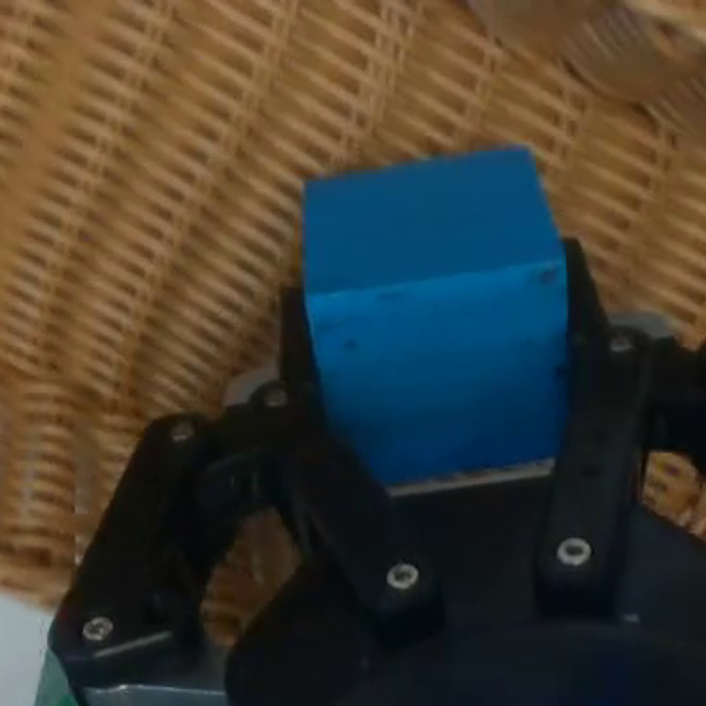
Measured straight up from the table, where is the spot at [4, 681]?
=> It's 0.0 cm up.
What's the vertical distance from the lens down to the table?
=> It's 27.3 cm up.
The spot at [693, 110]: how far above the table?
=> Its height is 1.9 cm.
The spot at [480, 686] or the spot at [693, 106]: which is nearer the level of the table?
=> The spot at [693, 106] is lower.
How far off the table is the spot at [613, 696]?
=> It's 19.4 cm up.
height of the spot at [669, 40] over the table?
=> Its height is 4.6 cm.
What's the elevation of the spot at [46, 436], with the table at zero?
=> It's 2.6 cm up.
